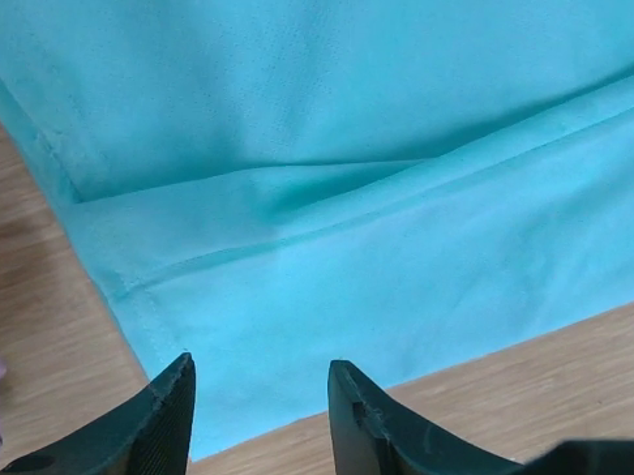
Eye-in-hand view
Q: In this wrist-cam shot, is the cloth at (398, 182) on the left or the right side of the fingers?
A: Right.
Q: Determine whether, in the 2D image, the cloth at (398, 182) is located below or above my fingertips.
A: Above.
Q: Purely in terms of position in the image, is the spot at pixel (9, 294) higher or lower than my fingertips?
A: Higher.
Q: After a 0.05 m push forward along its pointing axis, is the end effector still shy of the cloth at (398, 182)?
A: Yes.
